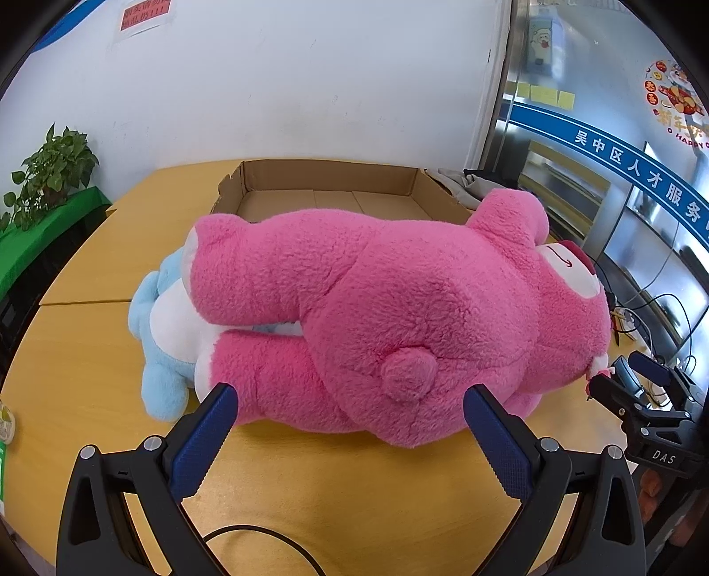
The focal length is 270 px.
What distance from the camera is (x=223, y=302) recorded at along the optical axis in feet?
0.488

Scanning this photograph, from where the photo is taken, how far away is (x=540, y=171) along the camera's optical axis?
0.774 metres

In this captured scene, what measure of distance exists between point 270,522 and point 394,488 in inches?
4.34

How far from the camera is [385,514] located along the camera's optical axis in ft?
0.592

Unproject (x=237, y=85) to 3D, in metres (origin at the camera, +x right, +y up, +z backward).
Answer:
(-0.401, 0.778, -0.661)

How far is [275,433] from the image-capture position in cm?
22.4

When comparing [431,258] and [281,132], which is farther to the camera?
[281,132]

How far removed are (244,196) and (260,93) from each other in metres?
0.535

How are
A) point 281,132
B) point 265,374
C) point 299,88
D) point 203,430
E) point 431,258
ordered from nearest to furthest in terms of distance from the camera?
point 203,430
point 431,258
point 265,374
point 299,88
point 281,132

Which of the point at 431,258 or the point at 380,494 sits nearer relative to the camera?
the point at 431,258

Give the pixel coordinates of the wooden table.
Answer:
(88, 355)

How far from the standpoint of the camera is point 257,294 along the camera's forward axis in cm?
14.8

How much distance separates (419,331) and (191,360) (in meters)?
0.172

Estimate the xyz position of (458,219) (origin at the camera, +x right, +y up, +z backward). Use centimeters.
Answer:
(21.7, 17.5, -50.1)

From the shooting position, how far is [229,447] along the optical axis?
0.674ft

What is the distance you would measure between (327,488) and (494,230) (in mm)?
247

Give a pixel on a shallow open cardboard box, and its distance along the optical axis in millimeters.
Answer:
(328,195), 607 millimeters

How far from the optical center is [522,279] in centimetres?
16.5

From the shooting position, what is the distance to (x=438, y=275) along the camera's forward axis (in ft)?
0.436

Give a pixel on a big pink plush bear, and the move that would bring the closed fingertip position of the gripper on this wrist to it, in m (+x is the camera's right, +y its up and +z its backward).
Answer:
(398, 302), offset (0.024, 0.037, -0.006)
